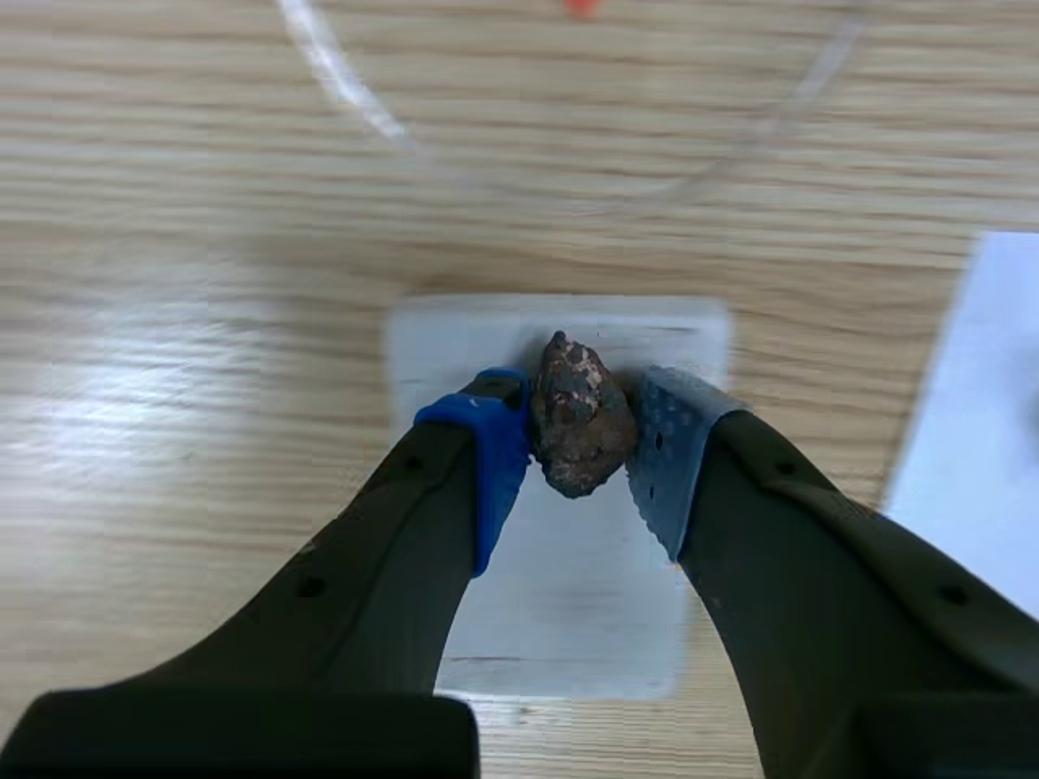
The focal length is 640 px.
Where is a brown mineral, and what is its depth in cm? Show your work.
Location: (583, 419)
Endpoints: (532, 432), (622, 390)
Apparent size = √((622 - 532)² + (432 - 390)²) = 99 px
Actual size ≈ 2.0 cm
Depth = focal length · actual size / apparent size = 640 · 2.0 / 99 = 12.9 cm
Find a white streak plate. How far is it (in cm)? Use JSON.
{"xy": [455, 349], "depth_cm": 11.2}
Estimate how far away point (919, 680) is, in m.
0.07
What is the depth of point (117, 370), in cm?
13.1
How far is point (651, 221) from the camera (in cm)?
11.1
